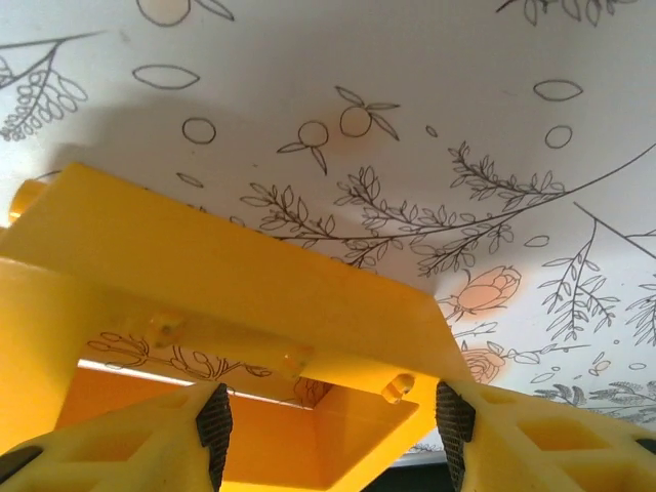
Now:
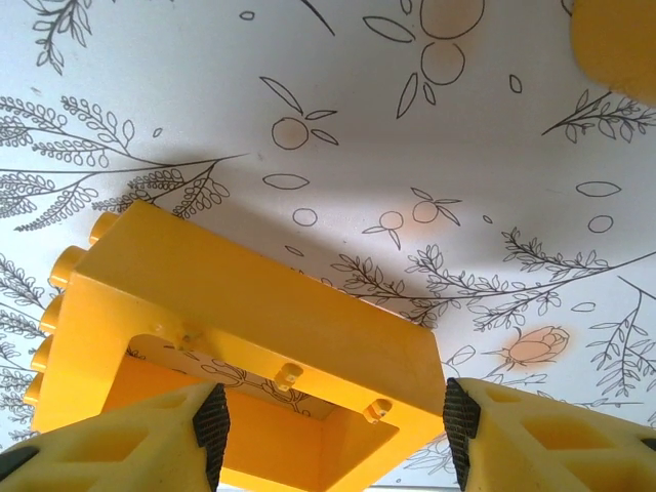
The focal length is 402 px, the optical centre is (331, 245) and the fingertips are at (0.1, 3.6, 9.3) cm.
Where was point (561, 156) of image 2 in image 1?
[518, 43]
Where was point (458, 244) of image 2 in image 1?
[397, 166]
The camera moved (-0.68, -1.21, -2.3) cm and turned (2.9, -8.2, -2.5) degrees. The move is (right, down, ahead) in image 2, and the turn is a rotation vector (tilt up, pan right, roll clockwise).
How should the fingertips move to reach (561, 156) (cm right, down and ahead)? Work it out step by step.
In image 1: (518, 43)
Lens distortion: small
Corrected for the turn = (518, 43) rotated by (-2.9, 8.2, 2.5) degrees = (597, 62)
Parallax in y = 62 − 156 = -94 px
Pixels from centre = 62 − 245 = -183 px
Depth = (focal length × move down − pixels from centre × move ahead) / parallax = (402 × (-1.21) − (-183) × (-2.3)) / (-94) = (-486.42 − 420.9) / (-94) = -907.32 / (-94) = 9.7 cm
Right of the camera = (x − centre x) × depth / focal length = (561 − 331) × 9.7 / 402 = 5.5 cm
Down from the camera = (y − centre y) × depth / focal length = (156 − 245) × 9.7 / 402 = -2.1 cm
Offset = (right, down, depth) − fingertips = (5.5, -2.1, 9.7) − (0.1, 3.6, 9.3) = (5.4, -5.7, 0.4) cm
If I closed now, would that point be between the fingertips? no
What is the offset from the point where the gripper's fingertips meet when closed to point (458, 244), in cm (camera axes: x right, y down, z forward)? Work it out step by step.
In image 1: (397, 166)
Lens distortion: small
Corrected for the turn = (397, 166) rotated by (-2.9, 8.2, 2.5) degrees = (460, 189)
Parallax in y = 189 − 244 = -55 px
Pixels from centre = 189 − 245 = -56 px
Depth = (focal length × move down − pixels from centre × move ahead) / parallax = (402 × (-1.21) − (-56) × (-2.3)) / (-55) = (-486.42 − 128.8) / (-55) = -615.22 / (-55) = 11.2 cm
Right of the camera = (x − centre x) × depth / focal length = (458 − 331) × 11.2 / 402 = 3.5 cm
Down from the camera = (y − centre y) × depth / focal length = (244 − 245) × 11.2 / 402 = 0.0 cm
Offset = (right, down, depth) − fingertips = (3.5, 0.0, 11.2) − (0.1, 3.6, 9.3) = (3.4, -3.6, 1.9) cm
If I closed now, would that point be between the fingertips? no
